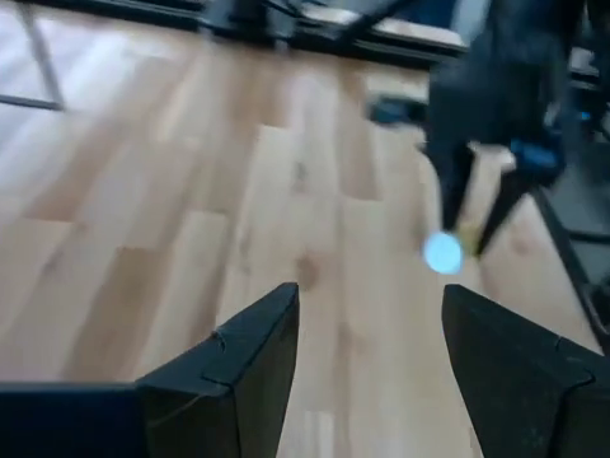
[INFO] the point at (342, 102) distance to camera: 529 millimetres
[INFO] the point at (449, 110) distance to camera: 276 millimetres
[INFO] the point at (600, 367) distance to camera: 61 millimetres
